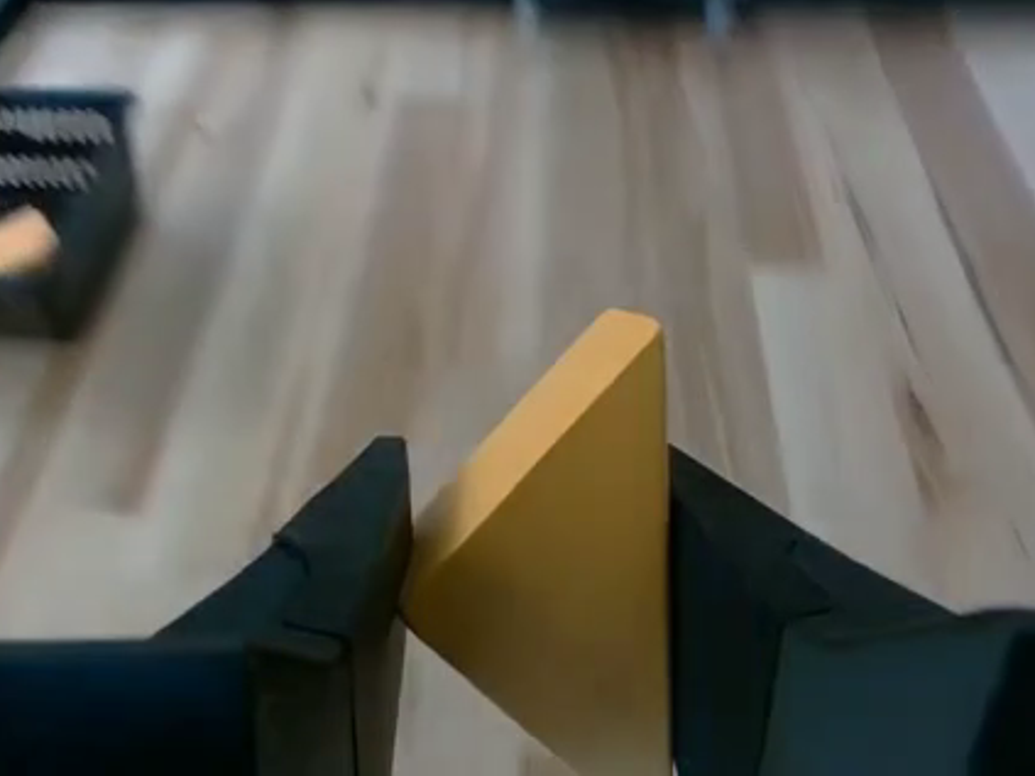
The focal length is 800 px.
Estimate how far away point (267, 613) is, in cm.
6.1
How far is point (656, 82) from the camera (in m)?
0.411
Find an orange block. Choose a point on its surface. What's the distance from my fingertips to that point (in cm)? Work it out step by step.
Where the fingertips would meet: pixel (516, 481), depth ≈ 11.0 cm
Orange block: pixel (539, 556), depth ≈ 8.5 cm
Forward = object depth - fingertip depth = 8.5 - 11.0 = -2.5 cm
Right of the fingertips ≈ 0.0 cm
Down from the fingertips ≈ 0.4 cm
Total distance = √(forward² + right² + down²) = √((-2.5)² + 0.0² + 0.4²) = 2.5 cm
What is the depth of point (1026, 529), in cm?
25.6
